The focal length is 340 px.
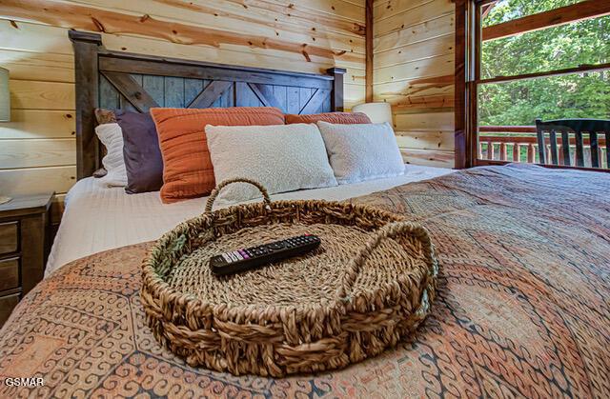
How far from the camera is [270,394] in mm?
347

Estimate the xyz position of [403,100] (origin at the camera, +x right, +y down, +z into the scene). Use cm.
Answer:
(89, -89, 304)

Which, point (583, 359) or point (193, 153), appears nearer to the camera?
point (583, 359)

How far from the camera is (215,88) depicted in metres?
2.26

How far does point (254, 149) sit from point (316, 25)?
1.93 metres

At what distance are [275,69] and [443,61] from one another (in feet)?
4.40

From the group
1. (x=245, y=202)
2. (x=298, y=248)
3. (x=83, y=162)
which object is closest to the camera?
(x=298, y=248)

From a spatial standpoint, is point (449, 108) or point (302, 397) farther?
point (449, 108)

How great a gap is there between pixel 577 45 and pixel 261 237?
247 cm

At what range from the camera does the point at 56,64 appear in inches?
73.5

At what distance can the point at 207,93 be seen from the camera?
222 centimetres

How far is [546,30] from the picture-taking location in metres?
2.22

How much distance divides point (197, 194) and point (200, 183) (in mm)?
53

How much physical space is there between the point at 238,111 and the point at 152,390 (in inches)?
62.3

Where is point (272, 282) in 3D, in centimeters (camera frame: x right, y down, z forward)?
(-5, 13, 53)

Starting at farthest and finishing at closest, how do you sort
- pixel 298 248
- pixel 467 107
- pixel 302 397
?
pixel 467 107, pixel 298 248, pixel 302 397

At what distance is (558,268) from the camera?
0.61m

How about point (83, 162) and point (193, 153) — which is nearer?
point (193, 153)

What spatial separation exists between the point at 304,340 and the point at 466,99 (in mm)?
2705

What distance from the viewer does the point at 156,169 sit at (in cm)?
159

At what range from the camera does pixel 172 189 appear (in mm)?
1407

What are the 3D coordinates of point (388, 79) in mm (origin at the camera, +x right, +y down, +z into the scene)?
(776, -1117, 3133)

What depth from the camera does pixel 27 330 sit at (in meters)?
0.48
